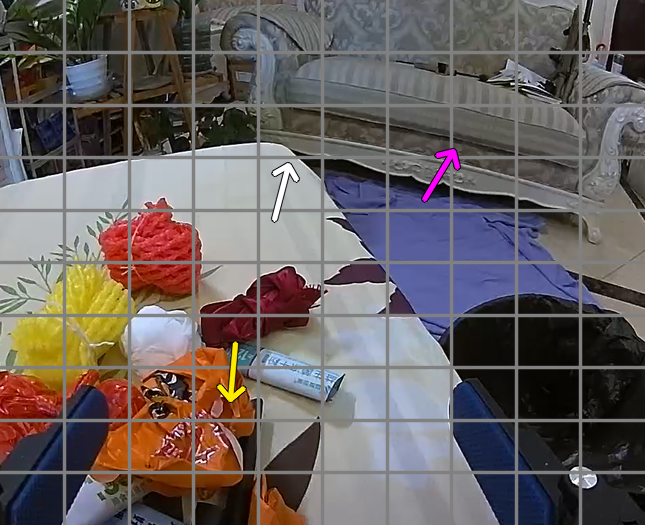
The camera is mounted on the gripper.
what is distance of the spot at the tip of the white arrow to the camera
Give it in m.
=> 0.426 meters.
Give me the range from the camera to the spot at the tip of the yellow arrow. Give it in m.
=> 0.156 meters.
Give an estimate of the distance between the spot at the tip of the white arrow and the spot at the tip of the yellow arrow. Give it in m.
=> 0.310 meters.
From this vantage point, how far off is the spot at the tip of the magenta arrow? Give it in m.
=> 1.591 meters.
